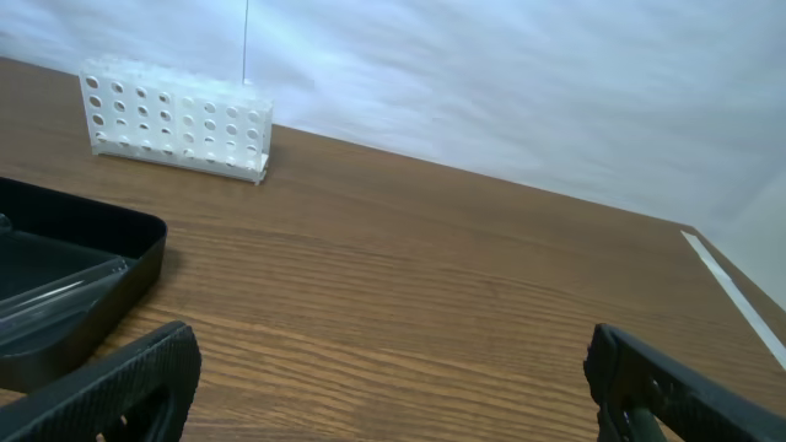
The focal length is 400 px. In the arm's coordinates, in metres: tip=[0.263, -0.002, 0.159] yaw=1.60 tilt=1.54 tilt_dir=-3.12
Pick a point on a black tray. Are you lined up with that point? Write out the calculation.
Black tray: pixel (89, 231)
Going straight down, the gripper lands: below the picture
Offset right in the picture ≈ -0.215 m
Offset up in the picture ≈ 0.196 m
Picture right, in the arm's axes = (cos(yaw), sin(yaw)) = (cos(1.60), sin(1.60)) = (-0.029, 1.000)
Picture up, in the arm's axes = (-sin(yaw), cos(yaw)) = (-1.000, -0.029)
Move = offset right × picture right + offset up × picture up = -0.215 × (-0.029, 1.000) + 0.196 × (-1.000, -0.029) = (-0.190, -0.221) m
New position = tip + move = (0.263, -0.002) + (-0.190, -0.221) = (0.073, -0.223) m
Length of the move = √((-0.190)² + (-0.221)²) = 0.291 m
Lined up (within 0.02 m)? 0.291 ≥ 0.02, so no
